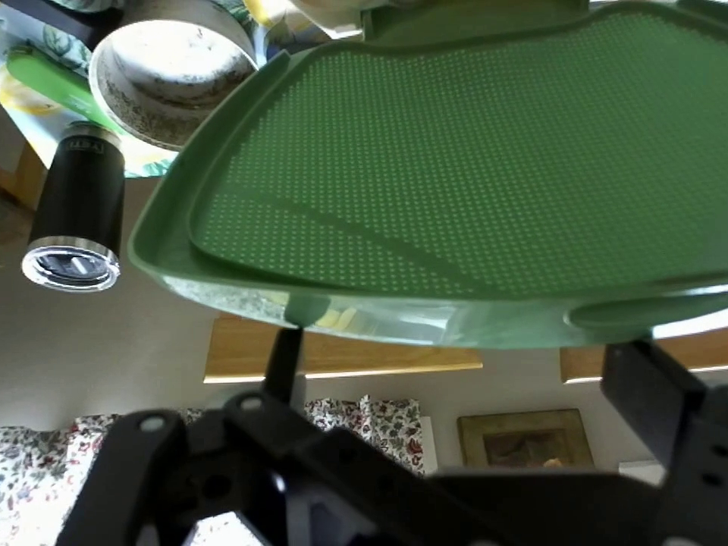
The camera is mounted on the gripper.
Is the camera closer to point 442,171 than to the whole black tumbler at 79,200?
yes
